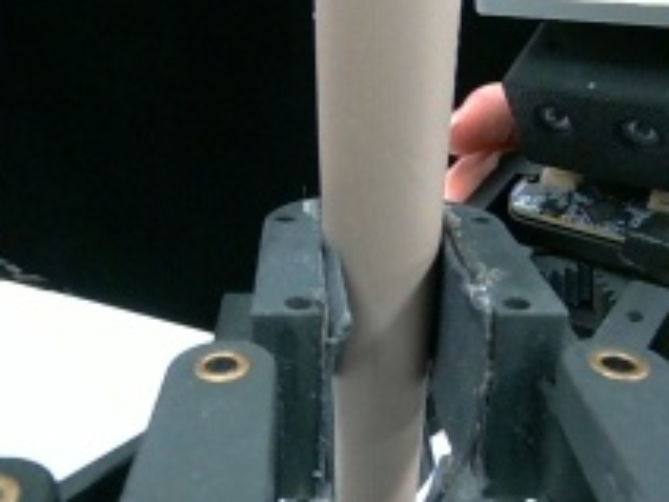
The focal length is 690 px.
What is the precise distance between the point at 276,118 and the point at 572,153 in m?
1.094

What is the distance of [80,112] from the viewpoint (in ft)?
4.264

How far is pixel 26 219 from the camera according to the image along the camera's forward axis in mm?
1449

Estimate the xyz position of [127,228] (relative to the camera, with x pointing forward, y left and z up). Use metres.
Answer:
(1.392, 0.423, 0.046)

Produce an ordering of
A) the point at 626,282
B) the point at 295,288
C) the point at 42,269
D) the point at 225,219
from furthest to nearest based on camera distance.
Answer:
the point at 42,269 → the point at 225,219 → the point at 626,282 → the point at 295,288

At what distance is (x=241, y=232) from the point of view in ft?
4.364

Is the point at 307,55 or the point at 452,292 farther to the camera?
the point at 307,55

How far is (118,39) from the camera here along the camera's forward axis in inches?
48.01

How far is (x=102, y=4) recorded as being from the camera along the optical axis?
1196 mm

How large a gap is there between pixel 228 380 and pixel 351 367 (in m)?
0.037

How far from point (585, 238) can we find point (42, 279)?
152.3cm

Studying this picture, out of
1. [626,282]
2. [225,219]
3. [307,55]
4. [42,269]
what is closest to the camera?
[626,282]

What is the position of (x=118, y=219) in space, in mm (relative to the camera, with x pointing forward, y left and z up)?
(1387, 442, 66)

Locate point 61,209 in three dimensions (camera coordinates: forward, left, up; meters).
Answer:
(1.413, 0.570, 0.087)

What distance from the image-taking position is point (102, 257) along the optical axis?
143.8cm

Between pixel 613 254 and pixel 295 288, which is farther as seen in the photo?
pixel 613 254

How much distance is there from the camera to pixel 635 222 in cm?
15.3

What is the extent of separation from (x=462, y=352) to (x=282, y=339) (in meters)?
0.024

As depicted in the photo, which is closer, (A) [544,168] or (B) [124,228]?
(A) [544,168]

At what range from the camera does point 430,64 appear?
0.266 ft

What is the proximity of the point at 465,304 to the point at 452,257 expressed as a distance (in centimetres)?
1.0

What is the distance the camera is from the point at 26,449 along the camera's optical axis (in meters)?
0.466

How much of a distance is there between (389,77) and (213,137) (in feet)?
3.997
